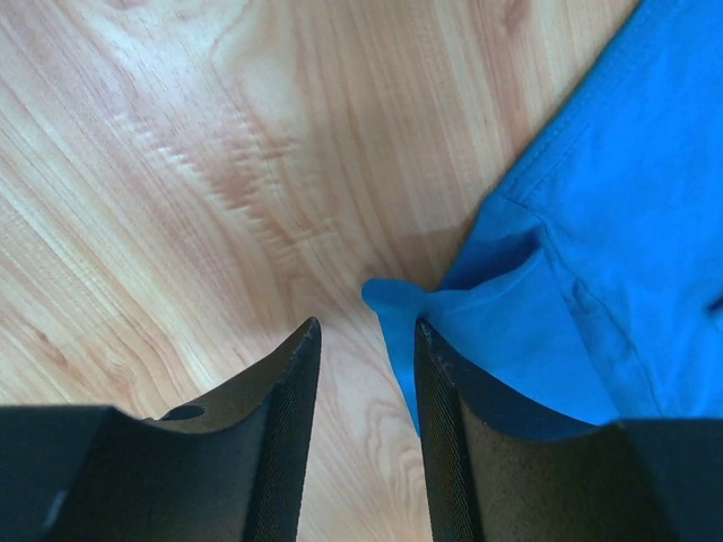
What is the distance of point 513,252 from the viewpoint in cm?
14.4

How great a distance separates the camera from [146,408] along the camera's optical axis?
6.13 inches

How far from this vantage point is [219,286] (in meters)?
0.14

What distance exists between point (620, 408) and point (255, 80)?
0.19 meters

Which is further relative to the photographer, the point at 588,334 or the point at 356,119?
the point at 588,334

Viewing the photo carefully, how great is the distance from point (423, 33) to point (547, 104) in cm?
4.5

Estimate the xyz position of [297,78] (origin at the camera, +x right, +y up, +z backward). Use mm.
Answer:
(-20, 53, -120)

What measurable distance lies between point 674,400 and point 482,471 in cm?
18.7

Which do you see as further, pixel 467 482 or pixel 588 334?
pixel 588 334

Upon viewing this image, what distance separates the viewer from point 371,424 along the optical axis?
17.7 centimetres

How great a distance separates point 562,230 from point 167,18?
0.13 m

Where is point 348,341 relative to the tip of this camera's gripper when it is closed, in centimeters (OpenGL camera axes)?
(-0.6, -0.4, -0.9)

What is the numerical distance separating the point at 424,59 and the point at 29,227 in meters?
0.12

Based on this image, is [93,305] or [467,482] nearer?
[467,482]

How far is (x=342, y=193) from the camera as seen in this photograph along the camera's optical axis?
13.5 centimetres

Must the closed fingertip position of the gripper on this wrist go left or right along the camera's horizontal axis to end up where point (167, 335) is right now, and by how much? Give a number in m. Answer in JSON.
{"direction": "left", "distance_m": 0.066}

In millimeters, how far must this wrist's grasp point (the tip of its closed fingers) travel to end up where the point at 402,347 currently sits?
16

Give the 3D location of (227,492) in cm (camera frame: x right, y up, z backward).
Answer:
(-1.8, -2.8, -5.6)

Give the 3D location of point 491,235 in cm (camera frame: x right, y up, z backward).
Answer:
(3.9, 1.2, -14.2)

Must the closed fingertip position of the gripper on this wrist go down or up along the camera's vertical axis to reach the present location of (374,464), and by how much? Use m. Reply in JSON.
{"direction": "down", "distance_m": 0.061}

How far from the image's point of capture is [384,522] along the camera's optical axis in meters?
0.20

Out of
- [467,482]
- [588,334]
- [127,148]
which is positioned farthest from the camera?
[588,334]

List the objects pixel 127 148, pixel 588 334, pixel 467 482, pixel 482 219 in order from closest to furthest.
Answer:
1. pixel 467 482
2. pixel 127 148
3. pixel 482 219
4. pixel 588 334

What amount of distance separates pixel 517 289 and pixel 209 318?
101mm

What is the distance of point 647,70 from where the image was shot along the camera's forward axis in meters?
0.13

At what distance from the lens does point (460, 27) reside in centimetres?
12.1

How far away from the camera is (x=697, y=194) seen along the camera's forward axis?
15.5cm
